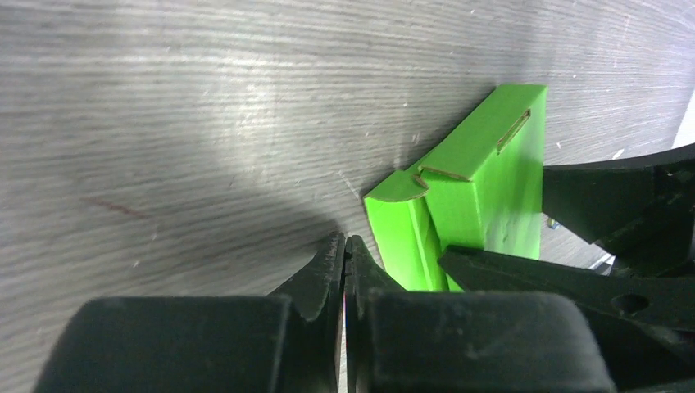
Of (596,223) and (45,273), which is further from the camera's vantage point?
(596,223)

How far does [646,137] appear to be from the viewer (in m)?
0.43

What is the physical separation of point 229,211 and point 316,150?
3.8 centimetres

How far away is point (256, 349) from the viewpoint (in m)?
0.03

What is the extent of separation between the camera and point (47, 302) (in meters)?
0.09

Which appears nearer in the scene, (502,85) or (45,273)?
(45,273)

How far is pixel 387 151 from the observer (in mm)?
153

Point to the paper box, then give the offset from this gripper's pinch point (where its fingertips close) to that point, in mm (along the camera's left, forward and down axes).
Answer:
(483,188), offset (-59, -4, -22)

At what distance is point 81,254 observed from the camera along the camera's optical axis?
93 mm

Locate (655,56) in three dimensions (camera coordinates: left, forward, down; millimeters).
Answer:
(-307, 349, -142)

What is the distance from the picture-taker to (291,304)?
1.54 inches

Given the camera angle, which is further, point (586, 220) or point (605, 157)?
point (605, 157)

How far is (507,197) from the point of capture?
0.553 feet

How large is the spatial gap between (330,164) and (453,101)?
0.08 m

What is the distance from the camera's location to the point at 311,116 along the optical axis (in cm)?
12.4

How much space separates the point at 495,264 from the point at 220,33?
0.14 metres

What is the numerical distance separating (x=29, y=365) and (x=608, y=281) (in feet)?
0.60

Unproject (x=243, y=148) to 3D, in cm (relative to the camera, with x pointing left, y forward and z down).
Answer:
(3.3, 11.2, -1.6)
